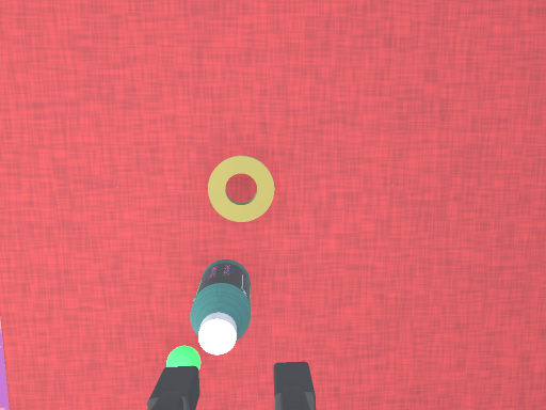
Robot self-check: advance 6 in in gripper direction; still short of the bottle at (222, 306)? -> Yep.
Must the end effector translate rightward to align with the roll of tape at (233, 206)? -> Nope.
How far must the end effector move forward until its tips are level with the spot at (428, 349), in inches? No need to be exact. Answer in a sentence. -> The spot at (428, 349) lies ahead of the gripper tips, along the gripper axis, by 14 in.
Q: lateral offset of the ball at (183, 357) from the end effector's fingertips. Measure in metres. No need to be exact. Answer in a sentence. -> The side offset from the fingertips to the ball at (183, 357) works out to 0.08 m to the left.
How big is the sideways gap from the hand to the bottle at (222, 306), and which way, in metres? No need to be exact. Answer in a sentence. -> The lateral offset of the bottle at (222, 306) from the gripper fingertips is 0.03 m to the left.
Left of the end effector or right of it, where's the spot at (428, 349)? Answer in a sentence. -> Relative to my fingers, the spot at (428, 349) is on my right.
